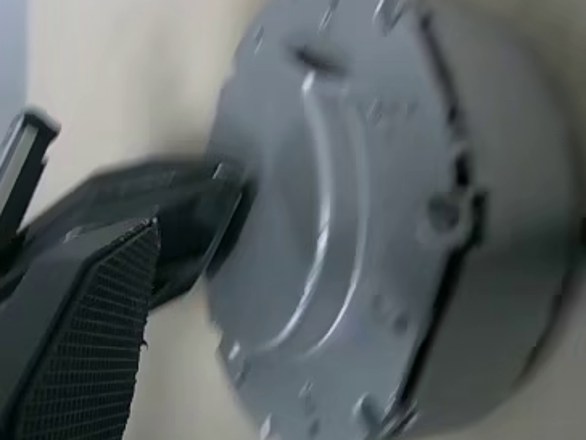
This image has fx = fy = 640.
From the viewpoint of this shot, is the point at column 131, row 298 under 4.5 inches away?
yes
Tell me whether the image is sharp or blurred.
The image is blurred, as if something was moving when it was taken.
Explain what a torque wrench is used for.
A torque wrench is used to tighten a bolt or nut to a specific torque.
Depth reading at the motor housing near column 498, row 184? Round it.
about 3 inches
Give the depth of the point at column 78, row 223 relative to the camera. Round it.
about 6 inches
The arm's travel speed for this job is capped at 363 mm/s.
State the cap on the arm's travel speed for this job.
363 mm/s
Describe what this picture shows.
A black gripper with a textured pad is next to a large round grey metal housing with curved ridges on its face, against a pale beige background.
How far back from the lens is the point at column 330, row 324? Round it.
about 4 inches
